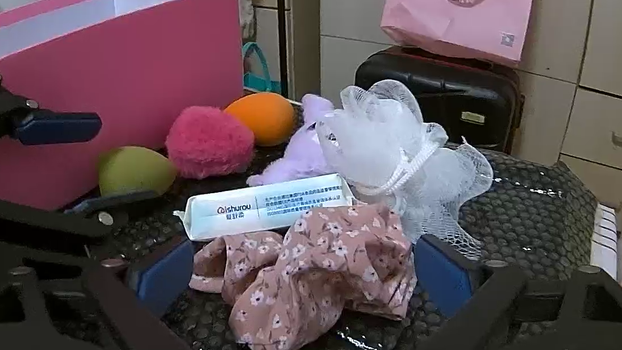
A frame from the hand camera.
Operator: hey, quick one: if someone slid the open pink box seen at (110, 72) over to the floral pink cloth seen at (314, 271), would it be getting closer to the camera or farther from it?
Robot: closer
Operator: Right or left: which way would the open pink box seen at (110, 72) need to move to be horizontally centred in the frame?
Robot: right
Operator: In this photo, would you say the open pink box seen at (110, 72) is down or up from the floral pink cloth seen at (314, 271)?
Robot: up
